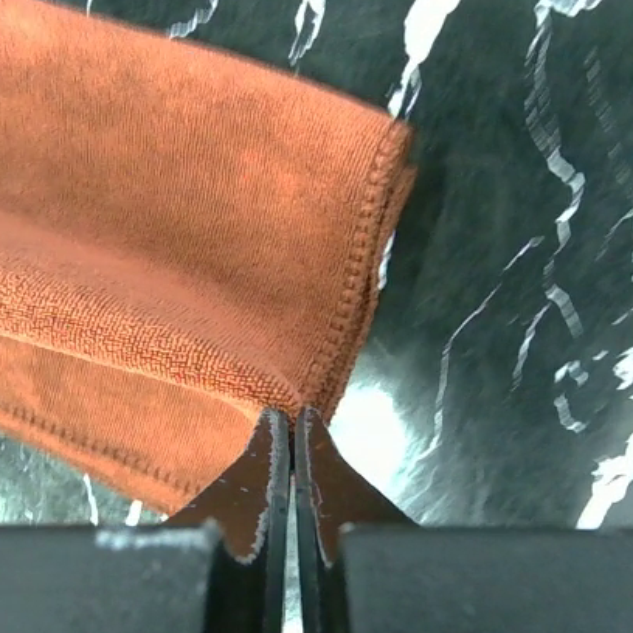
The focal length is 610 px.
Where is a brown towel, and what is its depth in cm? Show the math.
Location: (98, 235)
Edges: (0, 427), (117, 27)
Apparent size = sqrt((117 - 0)**2 + (427 - 27)**2) = 417 px
Physical size ~ 15.8 cm
Depth = focal length * physical size / apparent size = 610 * 15.8 / 417 = 23.1 cm
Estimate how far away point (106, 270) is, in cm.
19.0
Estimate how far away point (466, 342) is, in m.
0.201
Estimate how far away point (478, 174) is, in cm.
18.9
